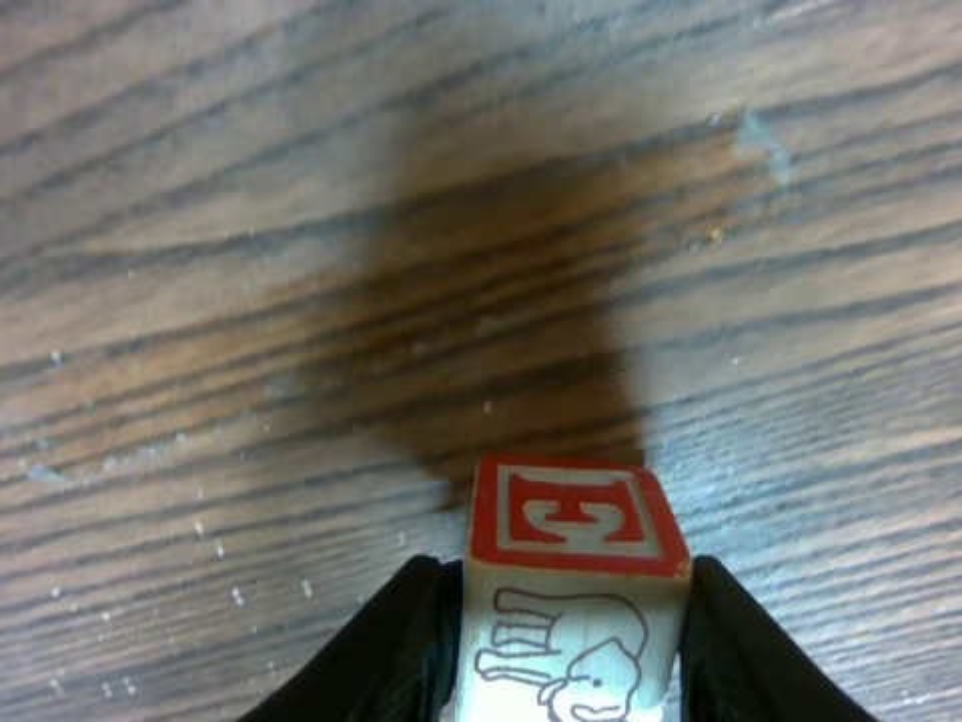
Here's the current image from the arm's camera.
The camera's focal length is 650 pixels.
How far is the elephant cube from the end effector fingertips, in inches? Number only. 0.5
